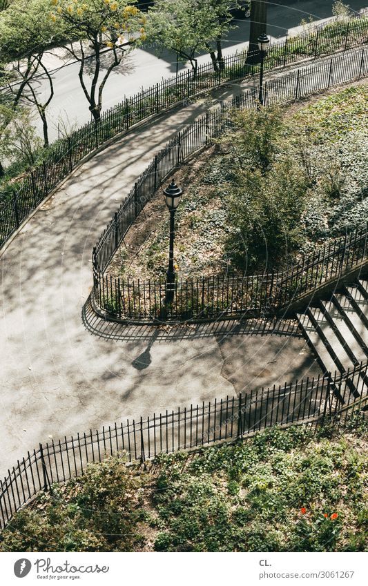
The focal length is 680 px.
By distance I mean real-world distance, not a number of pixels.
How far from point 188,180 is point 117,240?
4181mm

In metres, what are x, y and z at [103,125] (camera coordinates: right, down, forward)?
(-3.27, -6.80, 27.39)

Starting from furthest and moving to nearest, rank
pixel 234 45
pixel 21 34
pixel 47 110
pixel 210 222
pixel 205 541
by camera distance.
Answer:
pixel 234 45, pixel 47 110, pixel 21 34, pixel 210 222, pixel 205 541

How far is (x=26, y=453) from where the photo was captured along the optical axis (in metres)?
15.0

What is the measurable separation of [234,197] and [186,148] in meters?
5.66

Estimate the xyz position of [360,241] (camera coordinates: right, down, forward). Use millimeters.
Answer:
(4866, -1412, 18688)

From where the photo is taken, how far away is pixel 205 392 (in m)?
16.3

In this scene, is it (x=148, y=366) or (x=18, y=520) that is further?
(x=148, y=366)

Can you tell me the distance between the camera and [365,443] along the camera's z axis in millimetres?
14656

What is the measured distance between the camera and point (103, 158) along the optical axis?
25812 mm

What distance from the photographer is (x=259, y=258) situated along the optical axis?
19.7m

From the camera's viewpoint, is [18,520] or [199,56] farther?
[199,56]

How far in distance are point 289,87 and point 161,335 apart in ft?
50.6

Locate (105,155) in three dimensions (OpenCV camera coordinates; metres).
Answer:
(-3.02, -5.28, 25.98)

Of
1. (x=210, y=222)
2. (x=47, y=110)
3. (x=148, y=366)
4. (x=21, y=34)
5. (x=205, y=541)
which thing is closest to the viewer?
(x=205, y=541)

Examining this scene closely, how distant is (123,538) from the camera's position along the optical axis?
1312 cm

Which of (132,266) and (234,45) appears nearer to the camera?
(132,266)

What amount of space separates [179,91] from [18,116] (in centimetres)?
830

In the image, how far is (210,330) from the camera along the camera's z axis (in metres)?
18.2

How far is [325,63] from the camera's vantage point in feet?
99.0

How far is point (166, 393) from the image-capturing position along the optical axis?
53.9 ft

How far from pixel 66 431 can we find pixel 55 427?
29 cm

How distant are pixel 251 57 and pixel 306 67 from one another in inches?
108
